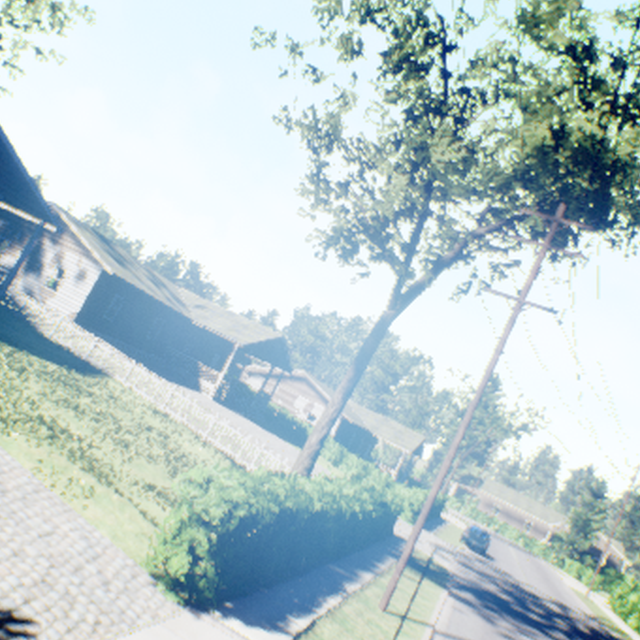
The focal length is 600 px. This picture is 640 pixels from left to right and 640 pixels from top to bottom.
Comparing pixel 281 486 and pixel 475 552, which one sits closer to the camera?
pixel 281 486

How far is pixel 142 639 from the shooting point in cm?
822

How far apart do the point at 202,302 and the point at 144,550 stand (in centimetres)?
3789

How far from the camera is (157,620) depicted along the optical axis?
8.97m

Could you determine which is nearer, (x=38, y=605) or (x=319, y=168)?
(x=38, y=605)

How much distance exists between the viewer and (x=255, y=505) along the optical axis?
415 inches

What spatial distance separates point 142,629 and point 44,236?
32.3 meters

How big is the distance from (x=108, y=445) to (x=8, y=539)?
882 cm

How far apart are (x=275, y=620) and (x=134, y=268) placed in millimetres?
32393

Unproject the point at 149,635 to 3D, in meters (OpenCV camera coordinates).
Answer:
(-2.41, 4.43, 8.43)

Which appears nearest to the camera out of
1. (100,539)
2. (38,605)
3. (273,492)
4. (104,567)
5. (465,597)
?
(38,605)

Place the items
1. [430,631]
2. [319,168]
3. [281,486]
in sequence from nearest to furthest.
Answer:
[281,486] < [430,631] < [319,168]

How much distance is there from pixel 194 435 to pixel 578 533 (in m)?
64.5

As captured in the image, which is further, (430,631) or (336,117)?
(336,117)

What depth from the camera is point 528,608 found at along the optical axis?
2884 centimetres

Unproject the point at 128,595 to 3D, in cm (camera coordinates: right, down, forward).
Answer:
(-294, 422, 917)

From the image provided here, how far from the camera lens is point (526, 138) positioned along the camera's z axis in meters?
17.5

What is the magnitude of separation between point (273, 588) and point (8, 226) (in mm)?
32362

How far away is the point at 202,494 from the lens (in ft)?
33.6

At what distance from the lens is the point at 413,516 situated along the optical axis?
131ft

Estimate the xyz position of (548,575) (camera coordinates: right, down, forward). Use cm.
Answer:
(2094, 2354, 5627)

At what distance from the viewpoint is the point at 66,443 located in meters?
14.3

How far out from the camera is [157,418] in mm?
24288
